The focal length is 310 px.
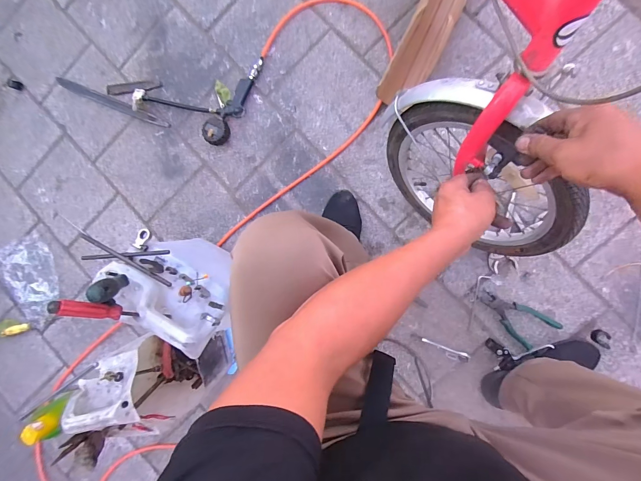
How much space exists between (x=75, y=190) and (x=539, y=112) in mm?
1160

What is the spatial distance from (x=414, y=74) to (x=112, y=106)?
84.8 centimetres

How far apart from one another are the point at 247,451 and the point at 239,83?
0.88 metres

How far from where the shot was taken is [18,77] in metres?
0.93

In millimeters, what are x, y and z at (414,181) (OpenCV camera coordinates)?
(222, -139, 735)

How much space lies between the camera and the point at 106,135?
2.989 ft

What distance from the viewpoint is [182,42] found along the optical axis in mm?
868

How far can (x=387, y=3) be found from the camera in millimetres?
798

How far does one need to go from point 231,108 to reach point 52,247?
69.0cm

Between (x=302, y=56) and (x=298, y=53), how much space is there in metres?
0.01

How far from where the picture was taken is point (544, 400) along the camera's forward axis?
24.82 inches

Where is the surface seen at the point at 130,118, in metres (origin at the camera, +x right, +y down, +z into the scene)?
(-0.545, -0.350, 0.889)

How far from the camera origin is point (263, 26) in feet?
2.73

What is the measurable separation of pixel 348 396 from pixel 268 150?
669 mm

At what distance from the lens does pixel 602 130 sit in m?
0.32

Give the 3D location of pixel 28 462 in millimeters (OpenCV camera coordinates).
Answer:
(-912, 693, 968)

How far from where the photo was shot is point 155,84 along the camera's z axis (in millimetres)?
878

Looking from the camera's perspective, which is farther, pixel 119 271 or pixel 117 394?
pixel 117 394

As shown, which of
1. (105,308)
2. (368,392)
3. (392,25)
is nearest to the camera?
(368,392)

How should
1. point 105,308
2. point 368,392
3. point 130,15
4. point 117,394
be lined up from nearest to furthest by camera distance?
point 368,392 → point 105,308 → point 117,394 → point 130,15

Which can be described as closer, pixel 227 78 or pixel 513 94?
pixel 513 94

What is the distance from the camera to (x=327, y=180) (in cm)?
84.0

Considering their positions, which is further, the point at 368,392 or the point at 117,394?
the point at 117,394
